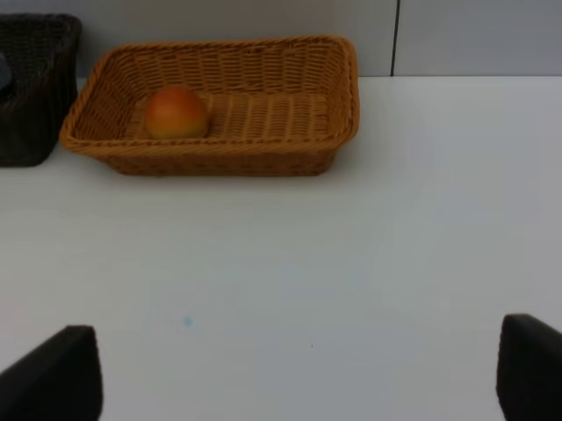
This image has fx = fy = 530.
Should a centred tool travel away from or towards the right side of the frame to grab the red-orange peach-like fruit at pixel (176,113)?
away from
To centre the dark brown wicker basket at pixel (38,43) by extending the frame, which side should I extend, right or left?
left
Does the red-orange peach-like fruit at pixel (176,113) appear somewhere other than left of the photo's centre?
no
